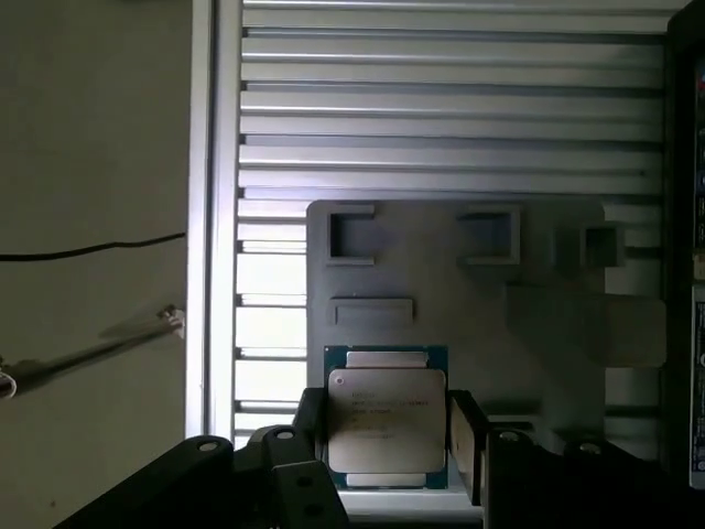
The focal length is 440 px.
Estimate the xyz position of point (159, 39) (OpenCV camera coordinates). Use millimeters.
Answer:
(-528, -626, 1171)

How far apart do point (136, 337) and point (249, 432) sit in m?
0.444

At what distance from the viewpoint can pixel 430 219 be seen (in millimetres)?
316

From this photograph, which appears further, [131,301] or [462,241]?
[131,301]

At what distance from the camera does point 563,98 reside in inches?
12.67

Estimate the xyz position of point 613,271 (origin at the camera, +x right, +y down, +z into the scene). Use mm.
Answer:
(194, 2, 322)

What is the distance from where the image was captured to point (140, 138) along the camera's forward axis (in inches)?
46.00

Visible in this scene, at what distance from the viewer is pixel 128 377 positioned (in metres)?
1.171

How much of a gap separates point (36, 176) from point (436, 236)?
1272 mm

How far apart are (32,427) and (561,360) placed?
1385mm

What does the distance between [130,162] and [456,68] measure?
109.4cm

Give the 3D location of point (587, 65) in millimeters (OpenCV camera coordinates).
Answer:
(175, -152, 321)

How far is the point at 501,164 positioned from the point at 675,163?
0.390 ft

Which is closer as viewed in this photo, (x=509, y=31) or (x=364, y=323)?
(x=364, y=323)

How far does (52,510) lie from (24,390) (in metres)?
1.055

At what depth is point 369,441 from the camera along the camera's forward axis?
0.155m

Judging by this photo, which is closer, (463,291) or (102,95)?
(463,291)

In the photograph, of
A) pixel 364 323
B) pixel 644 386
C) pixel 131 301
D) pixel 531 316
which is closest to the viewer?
pixel 531 316

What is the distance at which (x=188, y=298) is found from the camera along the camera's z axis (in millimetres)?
314

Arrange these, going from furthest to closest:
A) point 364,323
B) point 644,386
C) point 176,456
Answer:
point 644,386
point 364,323
point 176,456

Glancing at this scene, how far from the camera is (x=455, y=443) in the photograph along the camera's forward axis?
0.146m

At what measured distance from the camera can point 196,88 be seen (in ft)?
1.054

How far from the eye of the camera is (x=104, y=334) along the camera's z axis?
116.9cm
